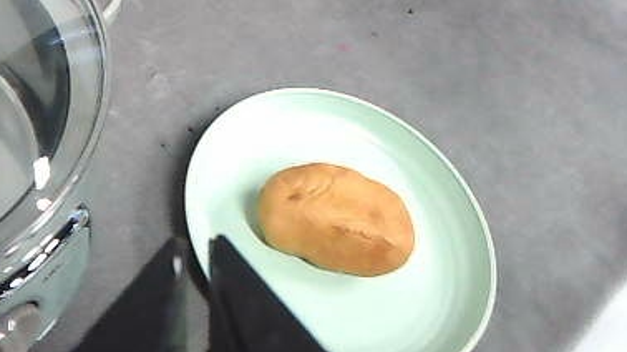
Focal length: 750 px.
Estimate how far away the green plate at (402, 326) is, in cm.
45.0
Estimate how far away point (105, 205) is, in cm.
46.4
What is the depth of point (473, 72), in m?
0.621
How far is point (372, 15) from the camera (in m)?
0.636
